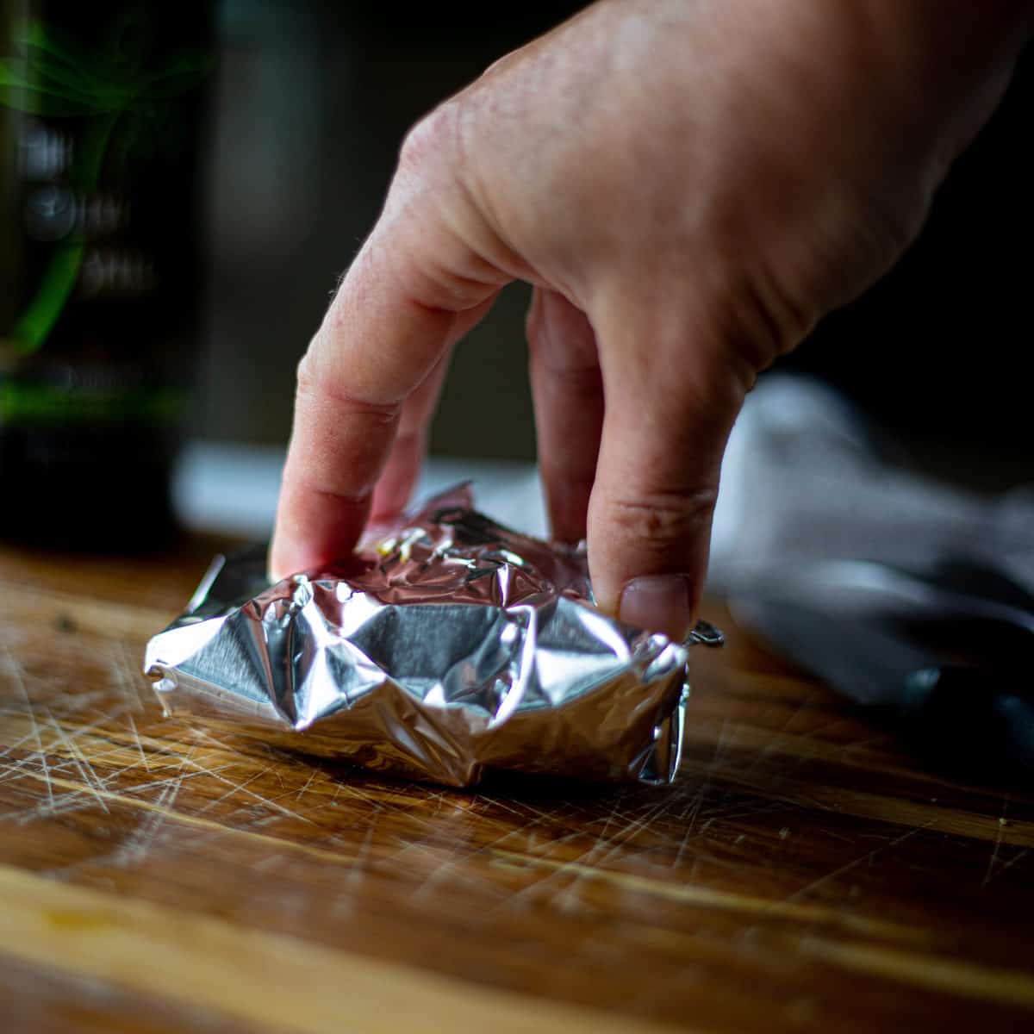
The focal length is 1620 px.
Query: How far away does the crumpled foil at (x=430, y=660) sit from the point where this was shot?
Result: 30.2cm
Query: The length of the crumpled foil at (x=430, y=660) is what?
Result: 10.0cm
